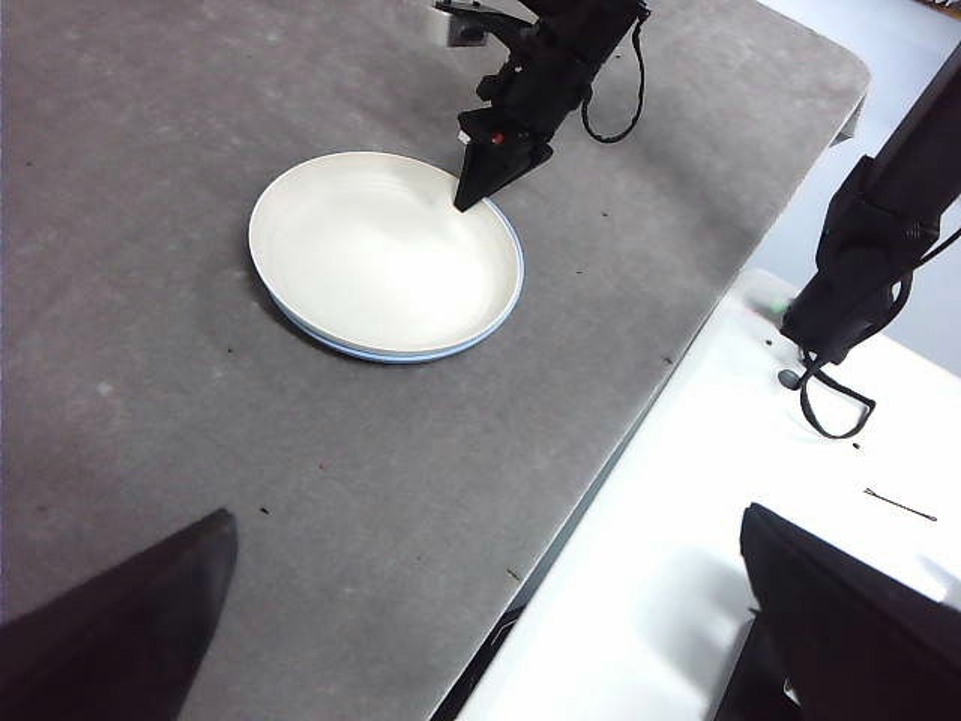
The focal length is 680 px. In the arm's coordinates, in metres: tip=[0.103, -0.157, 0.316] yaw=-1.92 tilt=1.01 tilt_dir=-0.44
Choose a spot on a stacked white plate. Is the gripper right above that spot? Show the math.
Stacked white plate: pixel (377, 248)
Spot straight below the gripper: below the picture
Offset right in the picture ≈ -0.056 m
Offset up in the picture ≈ 0.350 m
Picture right, in the arm's axes = (cos(yaw), sin(yaw)) = (cos(-1.92), sin(-1.92)) = (-0.342, -0.940)
Picture up, in the arm's axes = (-sin(yaw), cos(yaw)) = (0.940, -0.342)
Move = offset right × picture right + offset up × picture up = -0.056 × (-0.342, -0.940) + 0.350 × (0.940, -0.342) = (0.348, -0.067) m
Goal = tip + move = (0.103, -0.157) + (0.348, -0.067) = (0.451, -0.224) m
Length of the move = √(0.348² + (-0.067)²) = 0.354 m
Lined up (within 0.02 m)? 0.354 ≥ 0.02, so no
